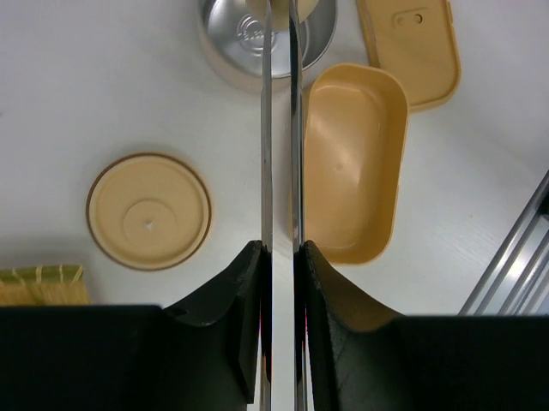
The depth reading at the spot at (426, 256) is 39.0 centimetres.
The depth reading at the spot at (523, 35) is 38.9 centimetres.
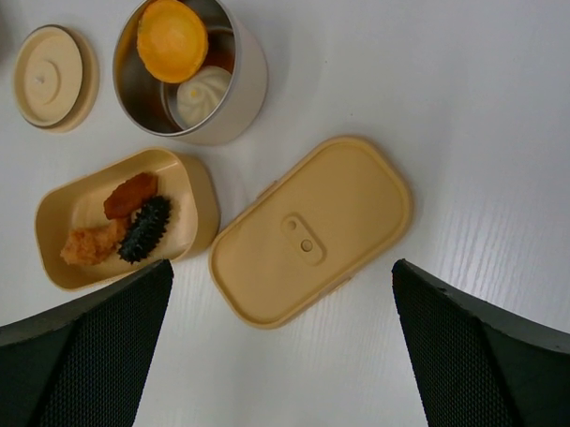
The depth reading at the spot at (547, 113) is 25.1 centimetres.
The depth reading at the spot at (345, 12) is 29.8 centimetres.
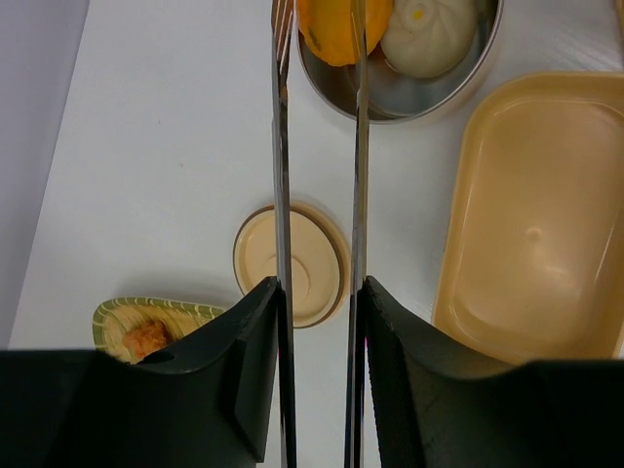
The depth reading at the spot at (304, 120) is 30.9 centimetres.
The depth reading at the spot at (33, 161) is 46.1 centimetres.
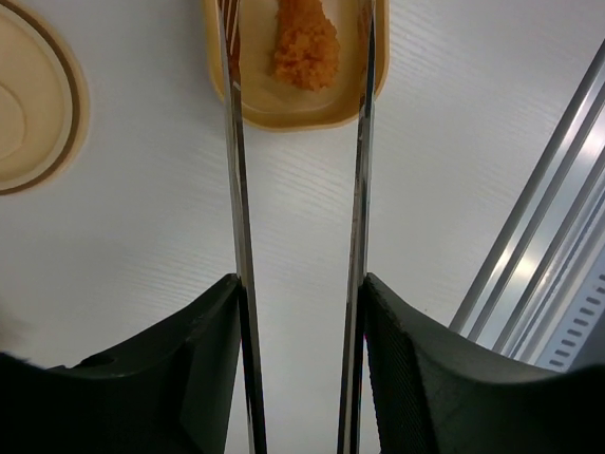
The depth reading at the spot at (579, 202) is 33.8 centimetres.
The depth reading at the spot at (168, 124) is 25.8 centimetres.
